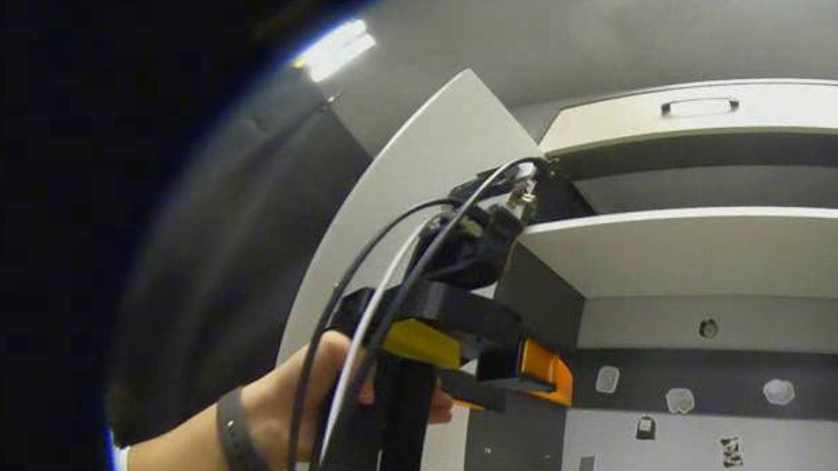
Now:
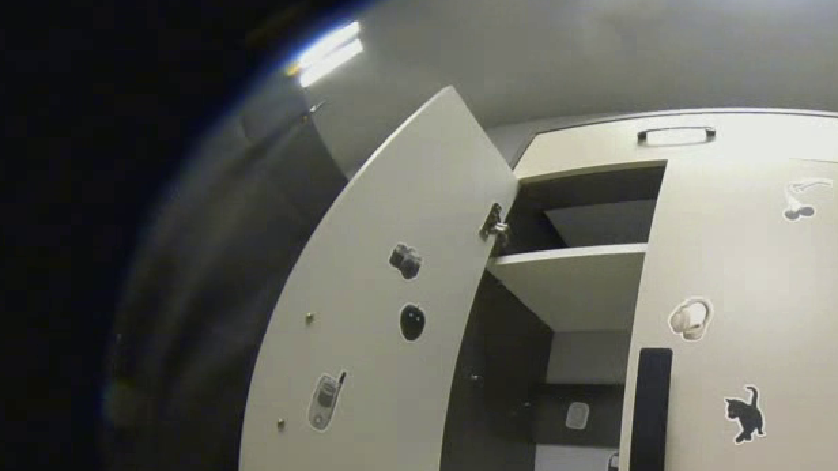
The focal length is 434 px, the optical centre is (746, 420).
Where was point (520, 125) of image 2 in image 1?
[542, 104]
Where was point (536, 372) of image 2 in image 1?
[567, 337]
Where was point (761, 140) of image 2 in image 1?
[786, 110]
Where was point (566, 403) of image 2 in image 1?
[596, 367]
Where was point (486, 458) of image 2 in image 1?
[516, 423]
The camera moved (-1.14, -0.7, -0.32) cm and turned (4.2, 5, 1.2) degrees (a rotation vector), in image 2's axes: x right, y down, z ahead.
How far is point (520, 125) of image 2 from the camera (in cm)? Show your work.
Match in image 1: (542, 104)
Lens distortion: too large to triangulate
Depth: about 154.7 cm
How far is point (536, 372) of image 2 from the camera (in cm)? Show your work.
Match in image 1: (567, 337)
Lens distortion: too large to triangulate
Depth: about 66.1 cm
